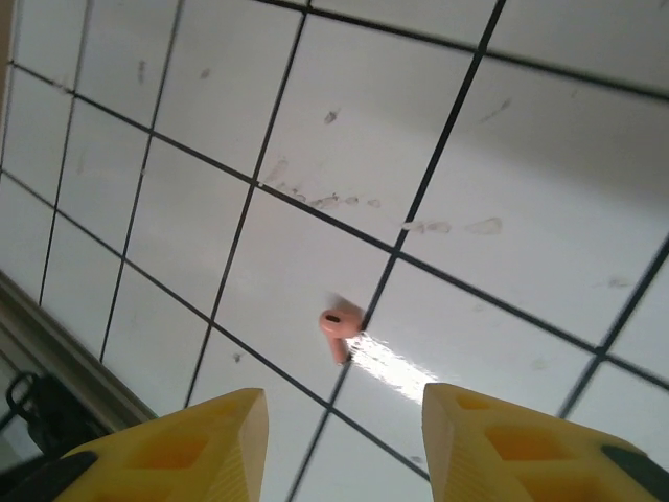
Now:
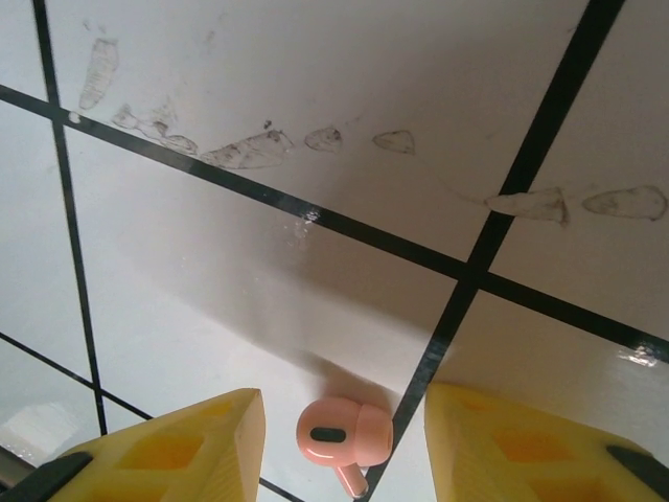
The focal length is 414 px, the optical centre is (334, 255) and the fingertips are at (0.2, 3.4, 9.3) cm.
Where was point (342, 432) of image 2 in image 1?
[338, 319]
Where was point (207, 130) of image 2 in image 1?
[312, 194]
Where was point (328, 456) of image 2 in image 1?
[330, 330]
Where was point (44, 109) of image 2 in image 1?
[249, 180]
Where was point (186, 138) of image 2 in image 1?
[303, 196]
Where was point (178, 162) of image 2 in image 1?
[297, 204]
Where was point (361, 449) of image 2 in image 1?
[345, 328]
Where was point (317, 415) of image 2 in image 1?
[330, 312]
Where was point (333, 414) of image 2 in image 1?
[337, 314]
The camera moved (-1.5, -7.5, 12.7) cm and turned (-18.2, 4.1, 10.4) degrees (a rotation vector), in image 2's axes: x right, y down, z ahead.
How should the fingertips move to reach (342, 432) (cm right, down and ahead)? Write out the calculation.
Same point in image 1: (338, 319)
Lens distortion: small
With the camera's turn undone = (338, 319) rotated by (18.2, -4.1, -10.4) degrees = (308, 188)
Shift in y = 188 - 432 = -244 px
Pixels from centre = 188 - 255 = -67 px
Depth = (focal length * move down - pixels from centre * move ahead) / shift = (414 * (-7.5) - (-67) * 12.7) / (-244) = (-3105 - (-850.9)) / (-244) = -2254.1 / (-244) = 9.2 cm
Right of the camera = (x - centre x) * depth / focal length = (342 - 334) * 9.2 / 414 = 0.2 cm
Down from the camera = (y - centre y) * depth / focal length = (432 - 255) * 9.2 / 414 = 3.9 cm
From the fingertips = (right, down, depth) - fingertips = (0.2, 3.9, 9.2) - (0.2, 3.4, 9.3) = (0.0, 0.5, -0.1) cm
Between the fingers? yes
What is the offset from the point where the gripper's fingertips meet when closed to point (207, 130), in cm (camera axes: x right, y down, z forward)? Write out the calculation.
Same point in image 1: (312, 194)
Lens distortion: small
With the camera's turn undone = (312, 194) rotated by (18.2, -4.1, -10.4) degrees = (253, 56)
Shift in y = 56 - 130 = -74 px
Pixels from centre = 56 - 255 = -199 px
Depth = (focal length * move down - pixels from centre * move ahead) / shift = (414 * (-7.5) - (-199) * 12.7) / (-74) = (-3105 - (-2527.3)) / (-74) = -577.7 / (-74) = 7.8 cm
Right of the camera = (x - centre x) * depth / focal length = (207 - 334) * 7.8 / 414 = -2.4 cm
Down from the camera = (y - centre y) * depth / focal length = (130 - 255) * 7.8 / 414 = -2.4 cm
From the fingertips = (right, down, depth) - fingertips = (-2.4, -2.4, 7.8) - (0.2, 3.4, 9.3) = (-2.6, -5.8, -1.5) cm
Between the fingers? no
